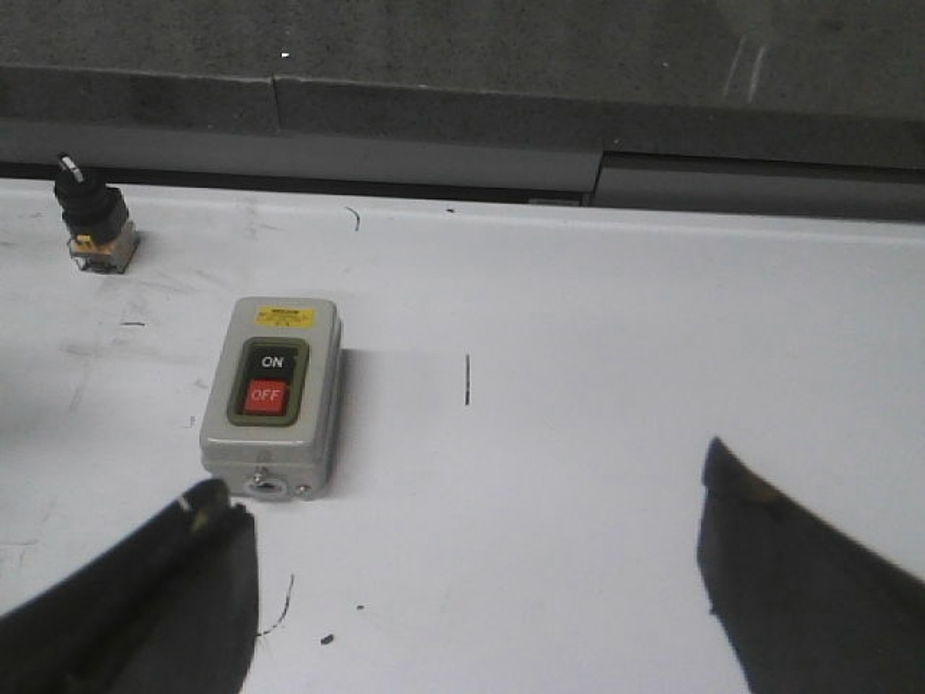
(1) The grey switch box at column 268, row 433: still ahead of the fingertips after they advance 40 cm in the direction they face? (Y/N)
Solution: N
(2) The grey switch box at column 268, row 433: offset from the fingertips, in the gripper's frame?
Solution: 94 mm left, then 92 mm down, then 199 mm forward
